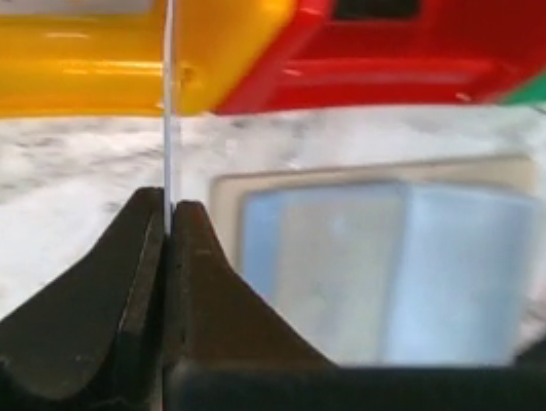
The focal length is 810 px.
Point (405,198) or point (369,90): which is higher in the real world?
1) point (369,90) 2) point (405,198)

1

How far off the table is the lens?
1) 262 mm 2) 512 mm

1

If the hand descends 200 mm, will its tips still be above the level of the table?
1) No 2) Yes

1

